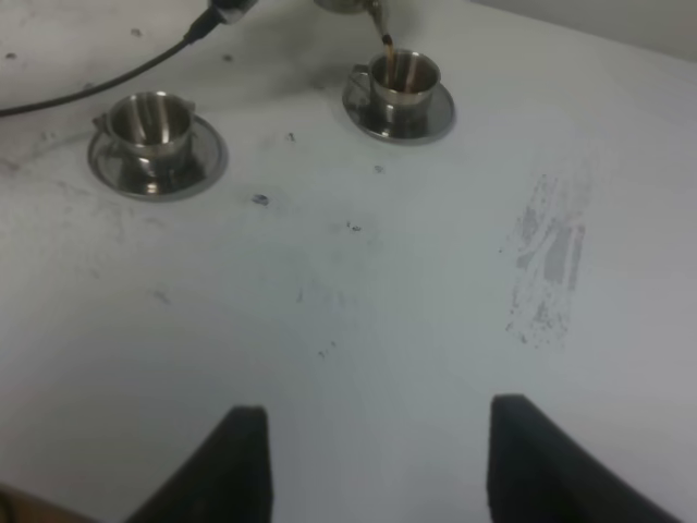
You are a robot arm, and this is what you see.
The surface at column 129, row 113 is 3.5 cm above the table.
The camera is 35.1 cm above the table.
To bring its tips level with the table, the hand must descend 23.9 cm.
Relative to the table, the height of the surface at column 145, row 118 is 2.9 cm.
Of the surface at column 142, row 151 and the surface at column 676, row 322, the surface at column 142, row 151 is higher.
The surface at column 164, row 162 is 2.2 cm above the table.
